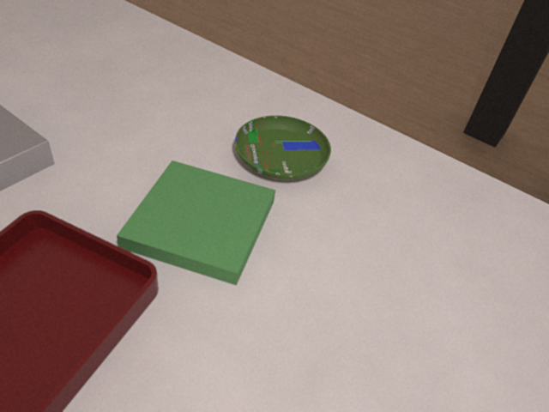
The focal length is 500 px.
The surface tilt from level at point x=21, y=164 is 90°.
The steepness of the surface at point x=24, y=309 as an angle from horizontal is 0°.
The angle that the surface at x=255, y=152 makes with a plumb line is 90°.
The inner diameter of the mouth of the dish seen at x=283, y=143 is 0.06m.
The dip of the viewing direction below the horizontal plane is 44°.
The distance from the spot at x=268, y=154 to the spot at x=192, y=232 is 0.09m.
